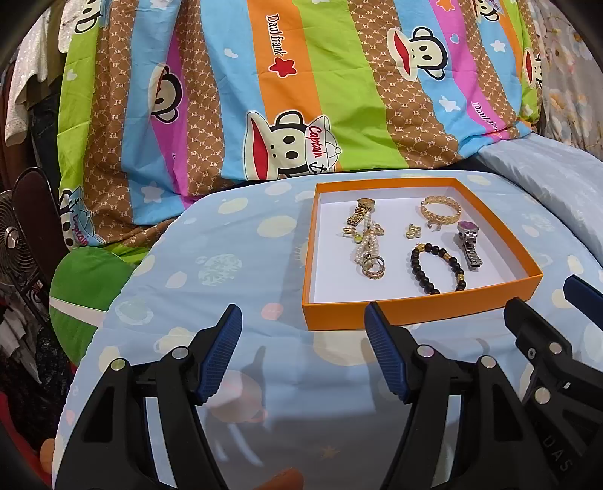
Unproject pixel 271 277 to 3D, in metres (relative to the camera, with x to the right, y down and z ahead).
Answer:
(-0.028, 0.031, 0.218)

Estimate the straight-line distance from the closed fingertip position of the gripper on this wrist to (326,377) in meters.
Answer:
0.054

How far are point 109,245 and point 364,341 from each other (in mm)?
569

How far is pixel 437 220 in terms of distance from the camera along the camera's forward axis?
240mm

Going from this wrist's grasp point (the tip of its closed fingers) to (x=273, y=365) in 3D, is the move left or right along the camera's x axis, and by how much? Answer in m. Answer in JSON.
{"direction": "left", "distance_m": 0.019}

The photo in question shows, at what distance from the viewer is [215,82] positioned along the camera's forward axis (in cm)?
44.5

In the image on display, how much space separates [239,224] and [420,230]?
0.757 ft

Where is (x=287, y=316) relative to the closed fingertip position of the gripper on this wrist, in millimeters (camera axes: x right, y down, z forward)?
(-11, 22, 49)

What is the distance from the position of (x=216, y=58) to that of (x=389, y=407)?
2.196ft

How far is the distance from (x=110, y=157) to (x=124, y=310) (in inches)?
15.39

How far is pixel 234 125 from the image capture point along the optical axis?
1.553 ft

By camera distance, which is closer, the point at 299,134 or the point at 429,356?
the point at 429,356

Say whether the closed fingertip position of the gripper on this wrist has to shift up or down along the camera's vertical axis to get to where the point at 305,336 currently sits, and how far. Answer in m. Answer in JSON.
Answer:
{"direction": "down", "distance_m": 0.033}

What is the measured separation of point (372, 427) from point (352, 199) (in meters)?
0.273

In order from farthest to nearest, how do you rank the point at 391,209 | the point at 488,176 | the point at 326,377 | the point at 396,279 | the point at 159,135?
the point at 159,135 > the point at 488,176 > the point at 391,209 > the point at 396,279 > the point at 326,377

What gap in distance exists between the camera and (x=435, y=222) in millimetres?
242

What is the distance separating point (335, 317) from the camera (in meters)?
0.152

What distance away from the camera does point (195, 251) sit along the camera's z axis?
0.277 metres

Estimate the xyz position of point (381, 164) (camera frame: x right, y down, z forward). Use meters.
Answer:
(0.171, -0.172, 0.456)

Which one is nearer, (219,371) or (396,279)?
(219,371)

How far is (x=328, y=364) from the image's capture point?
0.140 metres

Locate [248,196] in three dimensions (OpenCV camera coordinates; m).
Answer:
(-0.092, -0.084, 0.387)

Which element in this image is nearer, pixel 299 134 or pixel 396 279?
pixel 396 279

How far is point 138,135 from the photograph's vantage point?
1.307ft

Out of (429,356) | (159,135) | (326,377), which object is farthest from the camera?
(159,135)

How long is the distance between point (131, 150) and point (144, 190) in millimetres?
110

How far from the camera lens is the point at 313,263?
0.215 m
